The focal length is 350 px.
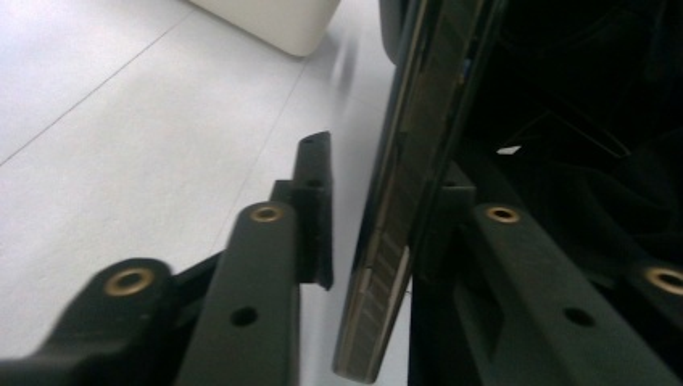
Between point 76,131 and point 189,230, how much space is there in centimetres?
7.5

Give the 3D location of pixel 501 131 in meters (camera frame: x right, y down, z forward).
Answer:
(0.173, -0.067, 0.377)

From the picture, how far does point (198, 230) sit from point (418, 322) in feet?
0.404

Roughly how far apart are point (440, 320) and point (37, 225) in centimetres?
19.4

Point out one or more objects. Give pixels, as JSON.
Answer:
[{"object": "plate", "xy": [395, 200]}]

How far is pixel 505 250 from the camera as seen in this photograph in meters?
0.067

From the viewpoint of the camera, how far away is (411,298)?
0.196m

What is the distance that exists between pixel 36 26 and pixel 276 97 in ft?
0.453

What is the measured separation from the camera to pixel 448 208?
83 mm

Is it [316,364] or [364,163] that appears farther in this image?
[364,163]

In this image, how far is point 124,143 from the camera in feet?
0.577

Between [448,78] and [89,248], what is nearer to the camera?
[448,78]

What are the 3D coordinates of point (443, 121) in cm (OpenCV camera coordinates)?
(2.0, -1.4, 6.7)

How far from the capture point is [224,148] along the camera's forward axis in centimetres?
20.1

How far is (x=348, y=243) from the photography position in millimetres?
199

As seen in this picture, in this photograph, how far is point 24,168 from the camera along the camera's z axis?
14.9 centimetres

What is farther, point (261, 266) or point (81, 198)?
point (81, 198)

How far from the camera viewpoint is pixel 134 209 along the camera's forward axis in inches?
6.25
